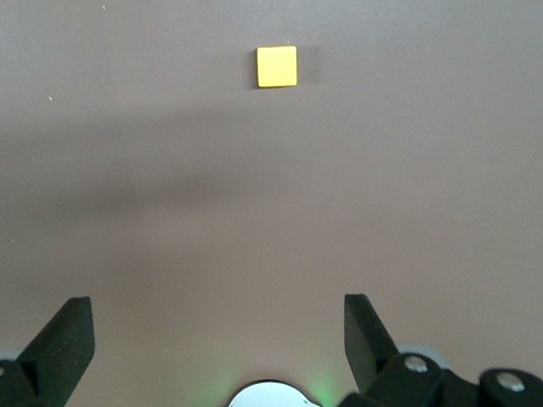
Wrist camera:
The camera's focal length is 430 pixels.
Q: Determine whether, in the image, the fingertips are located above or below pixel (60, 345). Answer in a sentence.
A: The fingertips appear above pixel (60, 345) in the image.
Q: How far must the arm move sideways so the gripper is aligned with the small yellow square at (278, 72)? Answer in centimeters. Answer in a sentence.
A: The left-right offset of the small yellow square at (278, 72) with respect to the end effector is 5.6 cm right.
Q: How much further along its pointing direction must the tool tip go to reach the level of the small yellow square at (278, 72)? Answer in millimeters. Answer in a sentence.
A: The approach-axis offset between the TCP and the small yellow square at (278, 72) is 428 mm.
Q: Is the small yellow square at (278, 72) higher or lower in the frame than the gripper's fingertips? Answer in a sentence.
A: In the frame, the small yellow square at (278, 72) appears higher than the gripper's fingertips.
